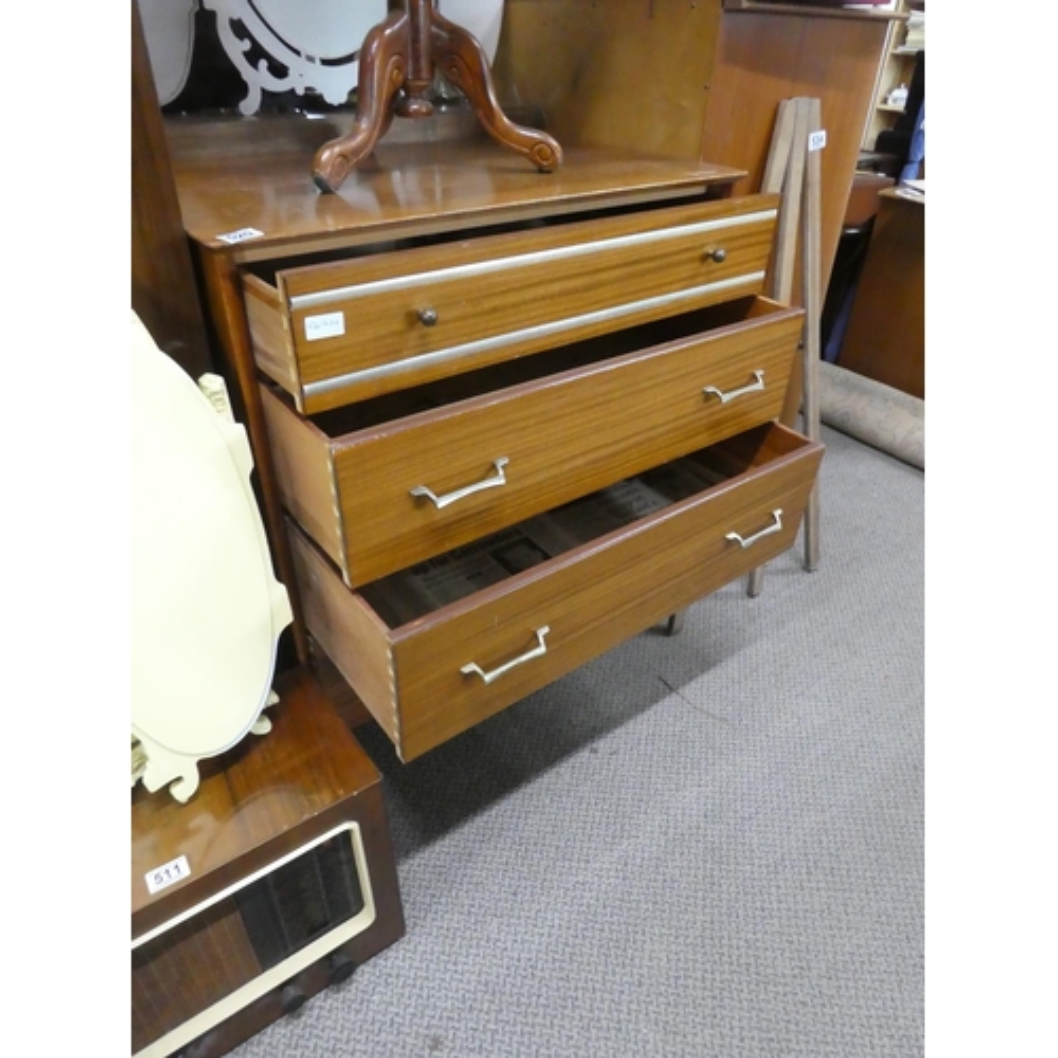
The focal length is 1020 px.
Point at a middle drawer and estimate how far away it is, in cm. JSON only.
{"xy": [525, 432], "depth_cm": 123.6}
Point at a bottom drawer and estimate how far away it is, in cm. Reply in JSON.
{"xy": [555, 585], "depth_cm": 128.5}
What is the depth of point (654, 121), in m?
1.607
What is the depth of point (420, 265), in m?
1.119
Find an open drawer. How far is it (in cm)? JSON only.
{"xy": [498, 297], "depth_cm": 119.7}
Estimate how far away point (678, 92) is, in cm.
155.6
